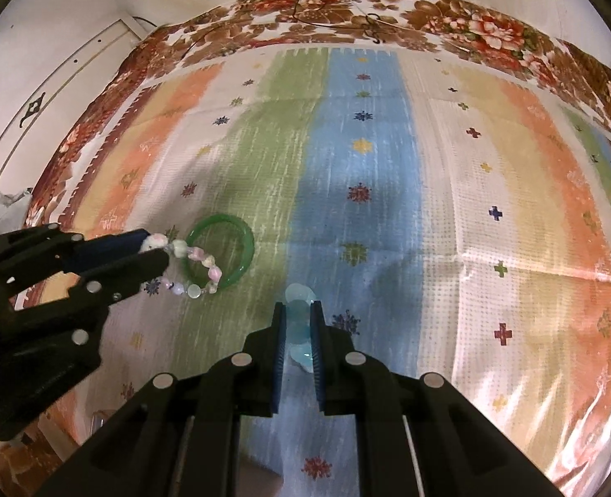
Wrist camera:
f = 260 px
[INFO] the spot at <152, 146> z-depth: 32 cm
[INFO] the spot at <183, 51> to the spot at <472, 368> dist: 91 cm
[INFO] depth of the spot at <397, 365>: 17 cm
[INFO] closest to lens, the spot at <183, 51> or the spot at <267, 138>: the spot at <267, 138>
